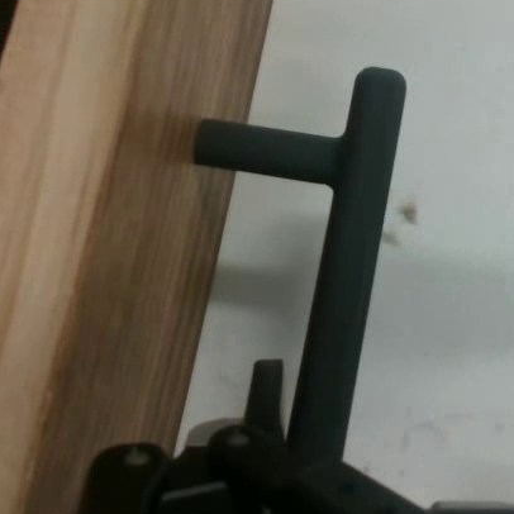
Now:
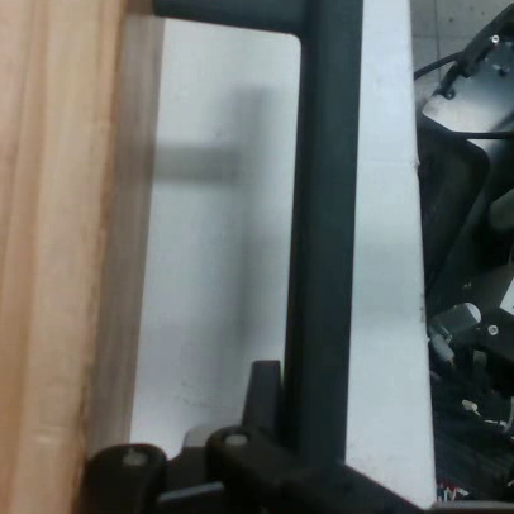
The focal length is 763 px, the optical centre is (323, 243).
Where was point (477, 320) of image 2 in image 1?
out of view
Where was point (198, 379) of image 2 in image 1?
out of view
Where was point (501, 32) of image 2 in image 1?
out of view
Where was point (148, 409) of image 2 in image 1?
out of view
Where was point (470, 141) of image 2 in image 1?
out of view
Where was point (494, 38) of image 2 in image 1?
out of view
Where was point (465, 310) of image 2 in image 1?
out of view
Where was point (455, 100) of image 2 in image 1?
out of view
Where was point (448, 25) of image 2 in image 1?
out of view
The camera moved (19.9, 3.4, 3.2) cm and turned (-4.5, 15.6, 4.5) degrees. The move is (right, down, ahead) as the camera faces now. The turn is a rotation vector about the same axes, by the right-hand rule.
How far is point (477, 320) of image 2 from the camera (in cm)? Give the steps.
Same point in image 1: out of view, so can't triangulate
Depth ≈ 59.7 cm
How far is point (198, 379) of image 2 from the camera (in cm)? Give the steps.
Same point in image 1: out of view, so can't triangulate
Depth ≈ 26.2 cm
